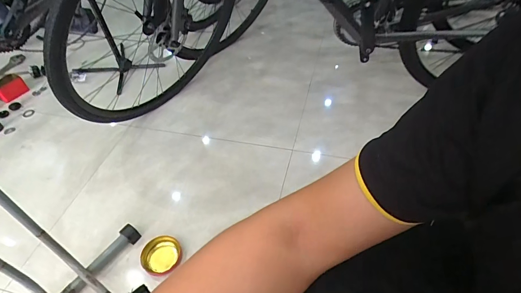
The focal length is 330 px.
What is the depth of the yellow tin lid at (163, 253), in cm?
84.8
